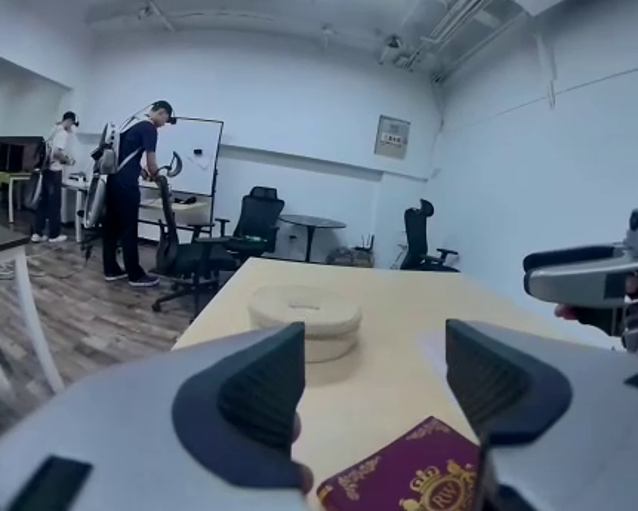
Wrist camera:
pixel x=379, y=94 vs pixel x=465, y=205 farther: pixel x=379, y=94
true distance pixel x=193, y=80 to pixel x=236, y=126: 3.0 ft
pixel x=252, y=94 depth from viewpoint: 7.7 ft
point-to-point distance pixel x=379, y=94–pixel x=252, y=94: 5.4 ft
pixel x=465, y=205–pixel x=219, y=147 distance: 9.9 ft
